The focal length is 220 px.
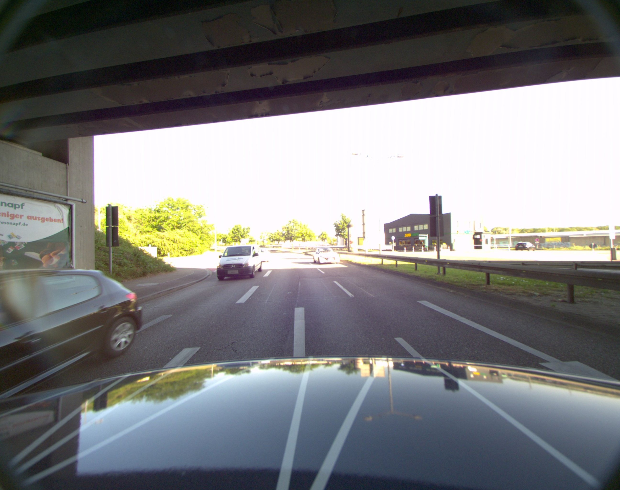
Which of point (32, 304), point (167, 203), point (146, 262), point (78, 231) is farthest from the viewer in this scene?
point (167, 203)

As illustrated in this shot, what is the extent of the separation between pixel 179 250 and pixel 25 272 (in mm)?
41293

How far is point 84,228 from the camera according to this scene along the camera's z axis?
8.10m

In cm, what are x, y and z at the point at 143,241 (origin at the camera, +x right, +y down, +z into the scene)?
(-3157, -108, 4098)

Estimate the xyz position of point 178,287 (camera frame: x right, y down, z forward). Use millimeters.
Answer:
(-5818, 1764, 9557)

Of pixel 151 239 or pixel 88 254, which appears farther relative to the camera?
pixel 151 239

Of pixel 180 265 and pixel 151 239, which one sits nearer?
pixel 180 265

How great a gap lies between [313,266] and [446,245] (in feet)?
116

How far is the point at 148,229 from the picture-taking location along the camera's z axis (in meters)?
51.5

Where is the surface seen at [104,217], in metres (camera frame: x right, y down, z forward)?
(-9.21, -1.34, 9.72)

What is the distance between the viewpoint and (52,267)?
6959 mm

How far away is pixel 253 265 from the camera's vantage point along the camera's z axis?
1197cm

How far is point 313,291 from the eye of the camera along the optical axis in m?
8.17

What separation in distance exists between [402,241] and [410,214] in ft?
38.1

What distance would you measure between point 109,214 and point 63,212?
7.96 ft

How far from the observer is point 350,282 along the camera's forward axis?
384 inches

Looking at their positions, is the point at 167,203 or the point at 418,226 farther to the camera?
the point at 167,203

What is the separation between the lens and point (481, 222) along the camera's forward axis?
44.8 m

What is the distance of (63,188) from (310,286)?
9.36 metres

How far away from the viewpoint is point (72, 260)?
7.60 metres

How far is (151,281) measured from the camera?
1085 centimetres

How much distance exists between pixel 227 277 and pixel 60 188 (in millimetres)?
6651

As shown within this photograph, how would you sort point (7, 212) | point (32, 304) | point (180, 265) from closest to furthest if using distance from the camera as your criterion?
point (32, 304) < point (7, 212) < point (180, 265)
